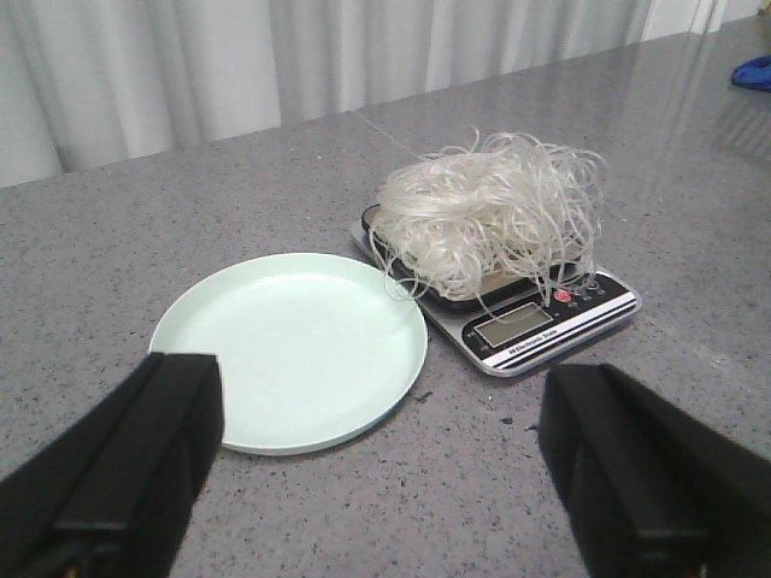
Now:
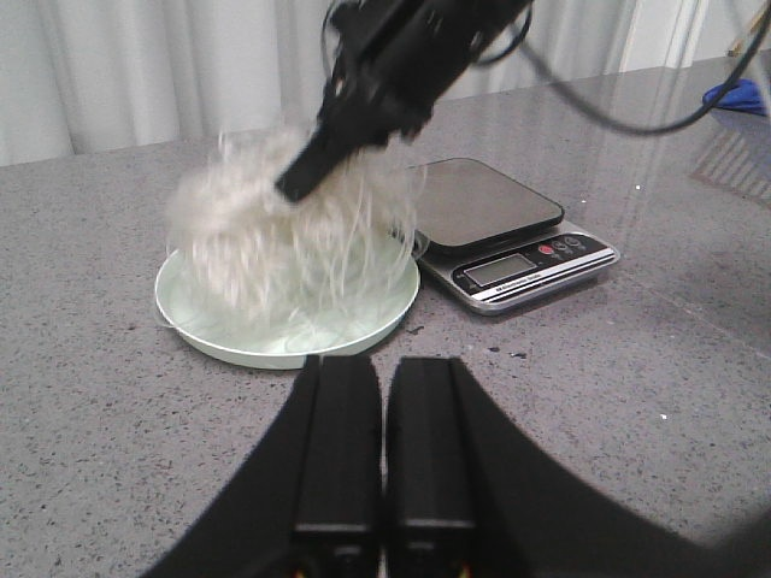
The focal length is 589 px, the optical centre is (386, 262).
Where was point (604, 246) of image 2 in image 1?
[624, 289]
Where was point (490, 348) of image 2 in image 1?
[503, 419]
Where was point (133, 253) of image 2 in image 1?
[127, 301]
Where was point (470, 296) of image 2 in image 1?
[481, 362]
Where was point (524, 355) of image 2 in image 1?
[539, 428]
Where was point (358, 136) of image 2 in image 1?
moved
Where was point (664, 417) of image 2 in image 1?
hidden
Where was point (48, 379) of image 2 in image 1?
hidden
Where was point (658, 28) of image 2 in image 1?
out of view
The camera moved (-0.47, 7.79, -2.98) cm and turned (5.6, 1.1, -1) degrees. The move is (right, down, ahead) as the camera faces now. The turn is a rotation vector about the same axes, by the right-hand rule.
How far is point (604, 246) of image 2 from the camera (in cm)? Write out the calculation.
In image 1: (624, 289)
Lens distortion: small
With the camera's turn undone = (624, 289) rotated by (-5.6, -1.1, 1) degrees = (612, 351)
Parallax in y = 351 - 246 = 105 px
Pixels from centre = 351 - 262 = 89 px
Depth = (focal length · move down - pixels from centre · move ahead) / parallax = (589 · 7.79 - 89 · (-2.98)) / 105 = (4588.31 - (-265.22)) / 105 = 4853.53 / 105 = 46.2 cm
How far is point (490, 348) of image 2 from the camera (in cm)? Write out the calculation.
In image 1: (503, 419)
Lens distortion: small
With the camera's turn undone = (503, 419) rotated by (-5.6, -1.1, 1) degrees = (491, 484)
Parallax in y = 484 - 348 = 136 px
Pixels from centre = 484 - 262 = 222 px
Depth = (focal length · move down - pixels from centre · move ahead) / parallax = (589 · 7.79 - 222 · (-2.98)) / 136 = (4588.31 - (-661.56)) / 136 = 5249.87 / 136 = 38.6 cm
